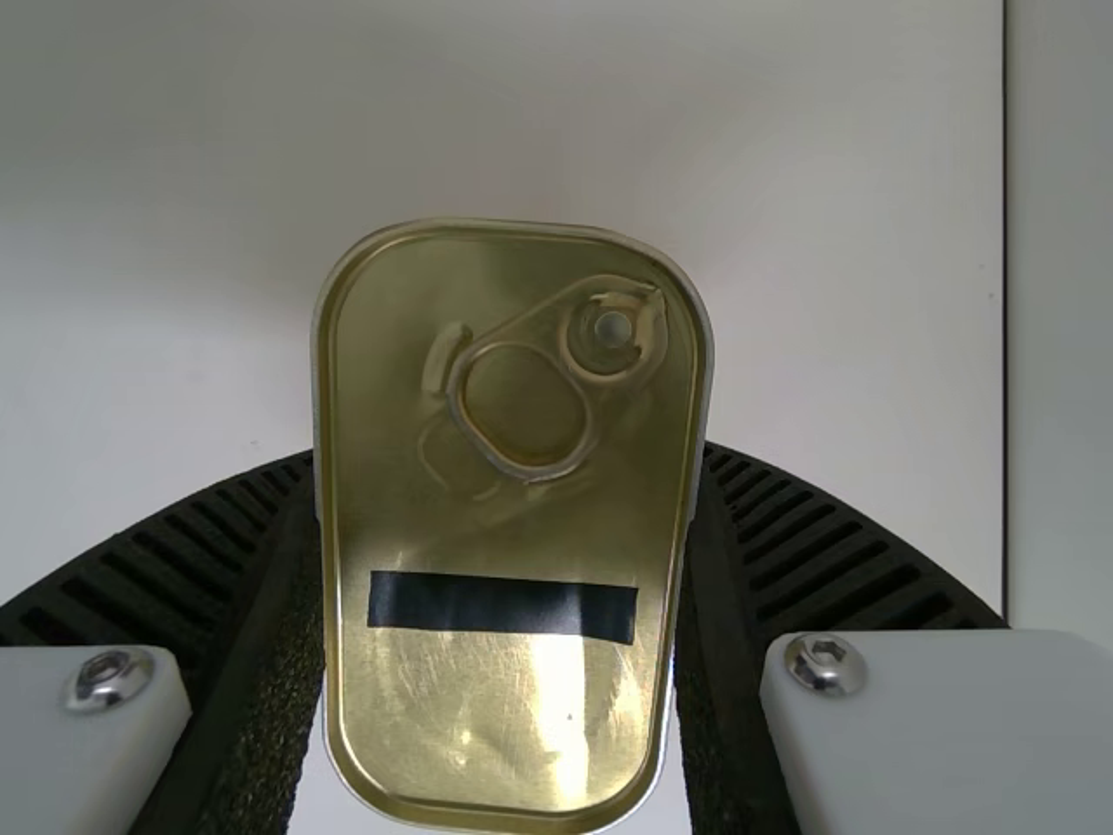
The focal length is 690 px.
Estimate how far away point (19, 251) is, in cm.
16.9
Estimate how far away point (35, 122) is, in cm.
16.5
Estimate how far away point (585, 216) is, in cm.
18.3
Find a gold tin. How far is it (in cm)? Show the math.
Pixel: (513, 524)
Endpoints: (318, 514), (684, 541)
Size in the image = √((684 - 318)² + (541 - 514)²) = 367 px
True size ≈ 5.2 cm
Distance from the camera = focal length · true size / size in the image = 690 · 5.2 / 367 = 9.8 cm
